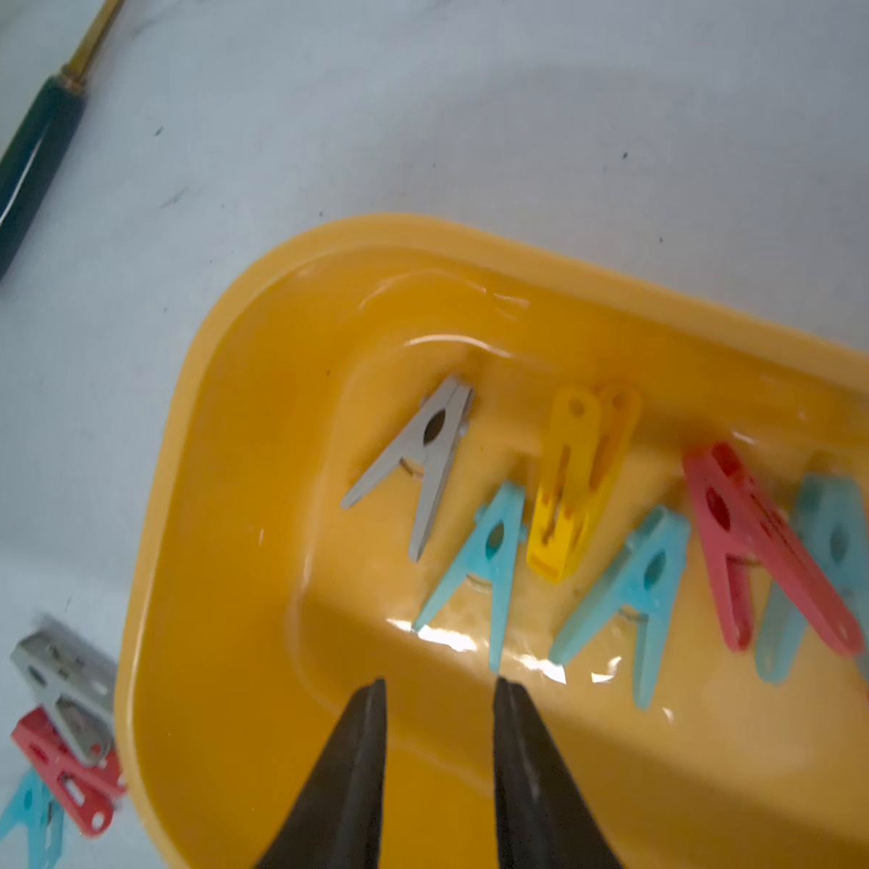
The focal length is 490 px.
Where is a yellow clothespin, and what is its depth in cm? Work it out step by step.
Pixel: (590, 421)
Edge pixels: (541, 575), (603, 388)
Size in pixels = √((603 − 541)² + (575 − 388)²) = 197 px
Real size ≈ 5.5 cm
Distance from the camera = focal length × real size / size in pixels = 490 × 5.5 / 197 = 13.7 cm
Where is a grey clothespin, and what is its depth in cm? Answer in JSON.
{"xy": [426, 445], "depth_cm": 15.5}
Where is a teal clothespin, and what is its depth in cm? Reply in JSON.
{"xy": [639, 584], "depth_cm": 14.2}
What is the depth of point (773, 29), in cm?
13.0
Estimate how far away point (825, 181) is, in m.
0.130
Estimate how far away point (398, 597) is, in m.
0.168
